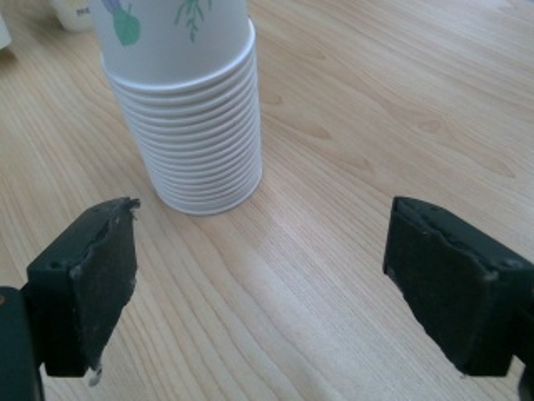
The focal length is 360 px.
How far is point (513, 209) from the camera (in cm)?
20.4
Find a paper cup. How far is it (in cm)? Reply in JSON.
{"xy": [77, 19], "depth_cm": 35.7}
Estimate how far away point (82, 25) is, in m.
0.363
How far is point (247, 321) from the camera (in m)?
0.183
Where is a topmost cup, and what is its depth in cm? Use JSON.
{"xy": [171, 39], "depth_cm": 13.4}
